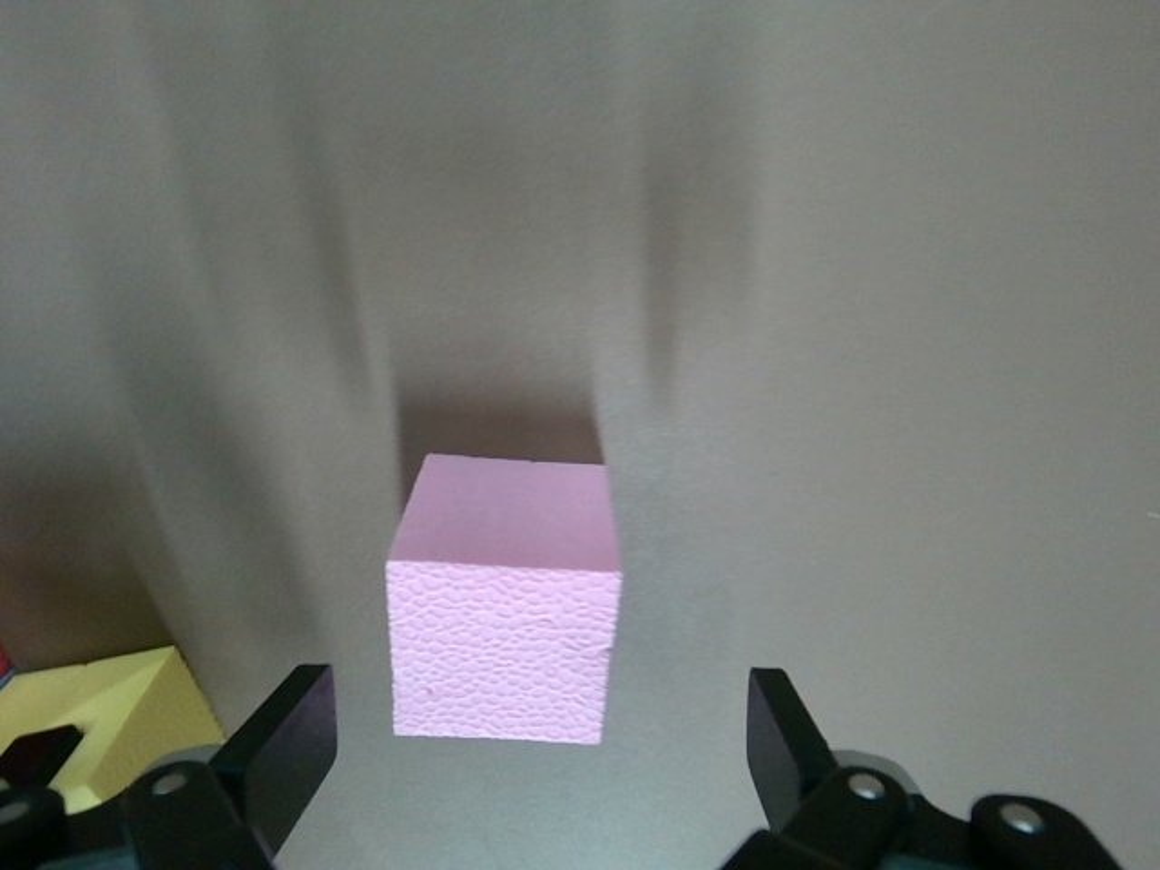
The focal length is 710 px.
The width of the pink block at (504,557) is 6cm.
Judging from the image, the pink block at (504,557) is about 8cm long.
Looking at the yellow block at (138,707) and the pink block at (504,557), the one further back is the yellow block.
